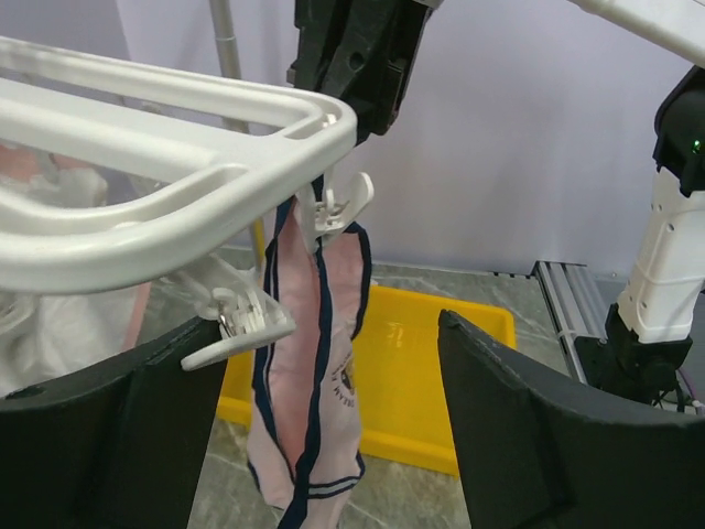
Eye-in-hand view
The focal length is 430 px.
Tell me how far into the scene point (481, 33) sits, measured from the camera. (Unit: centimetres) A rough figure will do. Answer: about 59 cm
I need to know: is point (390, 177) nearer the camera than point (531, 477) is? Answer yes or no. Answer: no
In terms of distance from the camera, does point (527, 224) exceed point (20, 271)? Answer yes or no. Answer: yes
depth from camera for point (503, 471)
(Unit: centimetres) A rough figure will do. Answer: about 9 cm
